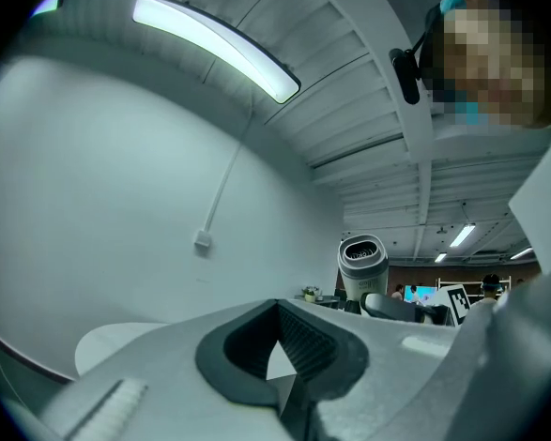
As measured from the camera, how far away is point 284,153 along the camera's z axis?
39.95 inches

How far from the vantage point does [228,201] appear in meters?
0.742

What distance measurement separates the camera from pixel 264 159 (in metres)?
0.898

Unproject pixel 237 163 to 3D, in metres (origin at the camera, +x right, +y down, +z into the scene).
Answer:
(-0.218, -0.334, 0.787)

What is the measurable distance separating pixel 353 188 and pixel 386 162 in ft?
2.126

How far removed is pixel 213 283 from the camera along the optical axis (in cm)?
66.2

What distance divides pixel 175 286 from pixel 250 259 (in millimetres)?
422

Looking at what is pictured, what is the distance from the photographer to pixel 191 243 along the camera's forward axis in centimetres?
61.5

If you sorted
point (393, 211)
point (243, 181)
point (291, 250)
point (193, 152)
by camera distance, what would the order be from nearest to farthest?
point (193, 152), point (243, 181), point (291, 250), point (393, 211)

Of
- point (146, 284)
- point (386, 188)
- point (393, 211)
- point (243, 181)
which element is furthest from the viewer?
point (393, 211)

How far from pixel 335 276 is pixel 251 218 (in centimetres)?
106.2

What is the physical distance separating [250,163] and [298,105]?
25.56 inches

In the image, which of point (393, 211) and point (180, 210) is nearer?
point (180, 210)

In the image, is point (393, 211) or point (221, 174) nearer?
point (221, 174)

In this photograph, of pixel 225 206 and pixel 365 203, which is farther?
pixel 365 203

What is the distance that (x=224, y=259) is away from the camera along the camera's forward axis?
71.0 centimetres

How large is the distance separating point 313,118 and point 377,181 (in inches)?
40.28

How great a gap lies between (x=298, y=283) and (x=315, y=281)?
20.4cm

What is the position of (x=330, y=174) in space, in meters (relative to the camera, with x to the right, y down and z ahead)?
(0.533, -0.452, 1.290)

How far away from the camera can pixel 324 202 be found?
1255 millimetres

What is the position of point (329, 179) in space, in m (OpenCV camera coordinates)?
(0.513, -0.396, 1.297)

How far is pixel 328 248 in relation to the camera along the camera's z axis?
4.094 ft

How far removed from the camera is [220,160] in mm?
722
